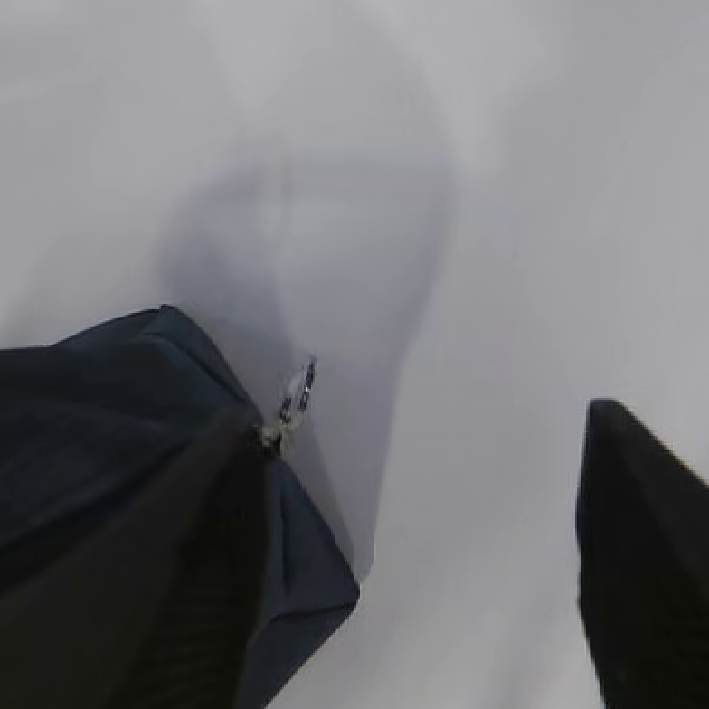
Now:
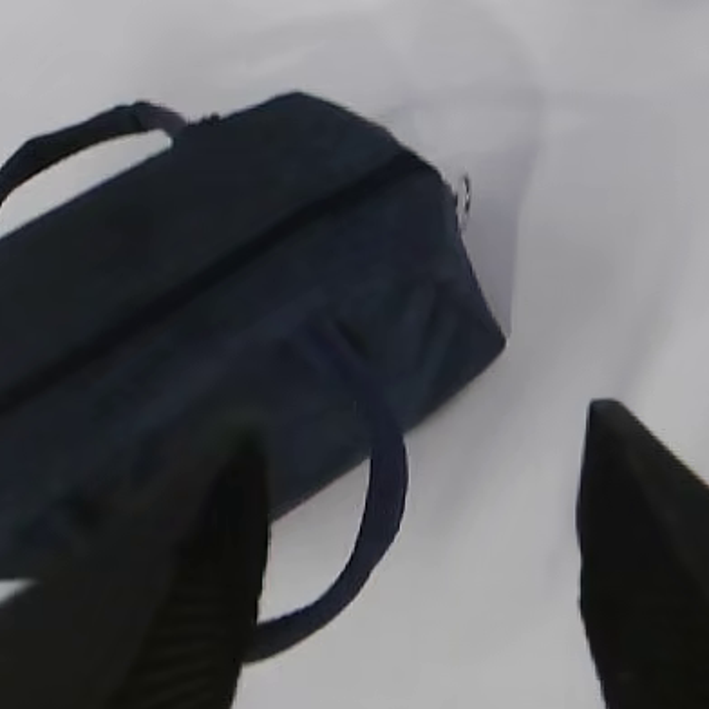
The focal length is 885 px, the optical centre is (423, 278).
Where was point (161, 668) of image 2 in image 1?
on the gripper
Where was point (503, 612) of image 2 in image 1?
out of view
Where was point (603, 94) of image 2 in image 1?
[530, 216]
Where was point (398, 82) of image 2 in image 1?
[228, 163]
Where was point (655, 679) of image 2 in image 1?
on the gripper
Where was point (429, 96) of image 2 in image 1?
[273, 191]
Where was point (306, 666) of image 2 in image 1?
out of view
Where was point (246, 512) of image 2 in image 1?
on the gripper
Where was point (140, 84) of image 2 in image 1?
out of view
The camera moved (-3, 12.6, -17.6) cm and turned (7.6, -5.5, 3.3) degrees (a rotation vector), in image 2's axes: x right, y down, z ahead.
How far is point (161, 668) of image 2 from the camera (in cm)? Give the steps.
In image 1: it moves with the camera, so can't triangulate
Depth by eye ≈ 7.6 cm
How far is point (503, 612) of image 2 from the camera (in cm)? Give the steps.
In image 1: out of view, so can't triangulate
Depth by eye ≈ 45.8 cm
